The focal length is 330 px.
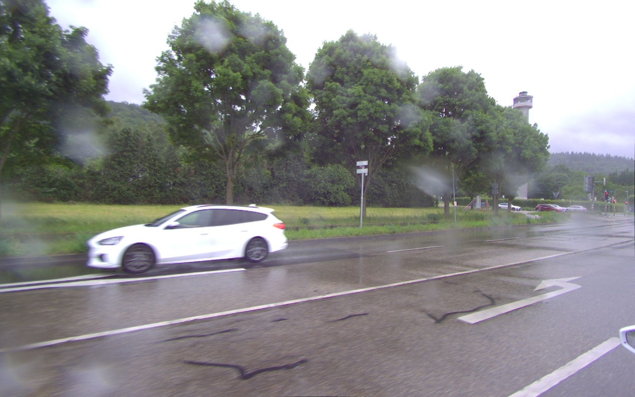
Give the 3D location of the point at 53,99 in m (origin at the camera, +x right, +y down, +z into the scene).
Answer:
(-10.36, -3.77, 12.65)

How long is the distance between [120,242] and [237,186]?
38.7 m

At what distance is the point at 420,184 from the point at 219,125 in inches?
2303

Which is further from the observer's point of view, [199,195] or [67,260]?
[199,195]

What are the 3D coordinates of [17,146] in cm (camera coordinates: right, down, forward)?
(-1510, -261, 1626)

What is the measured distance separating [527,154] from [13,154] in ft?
117

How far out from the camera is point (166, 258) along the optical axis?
737 cm

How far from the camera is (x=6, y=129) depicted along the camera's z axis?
1585 centimetres

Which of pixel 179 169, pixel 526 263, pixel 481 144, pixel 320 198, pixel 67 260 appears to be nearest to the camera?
pixel 526 263

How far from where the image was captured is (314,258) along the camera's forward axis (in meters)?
9.36

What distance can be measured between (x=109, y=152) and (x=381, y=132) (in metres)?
34.0

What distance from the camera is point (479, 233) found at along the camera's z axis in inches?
805

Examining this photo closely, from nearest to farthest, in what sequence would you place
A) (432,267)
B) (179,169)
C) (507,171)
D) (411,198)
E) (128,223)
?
(432,267) → (128,223) → (507,171) → (179,169) → (411,198)

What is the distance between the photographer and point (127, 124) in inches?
1639

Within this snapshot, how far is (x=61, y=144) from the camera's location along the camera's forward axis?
1468cm

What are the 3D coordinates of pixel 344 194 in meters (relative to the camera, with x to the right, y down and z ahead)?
(4.21, -1.03, 56.10)

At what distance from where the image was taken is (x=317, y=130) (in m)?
20.0

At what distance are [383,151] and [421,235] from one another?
9848mm

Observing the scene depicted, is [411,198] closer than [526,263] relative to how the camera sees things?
No

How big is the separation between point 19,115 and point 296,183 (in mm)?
40141

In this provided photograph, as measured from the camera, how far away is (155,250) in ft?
23.8

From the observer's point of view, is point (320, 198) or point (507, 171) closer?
point (507, 171)

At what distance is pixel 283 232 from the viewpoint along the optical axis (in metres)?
8.89
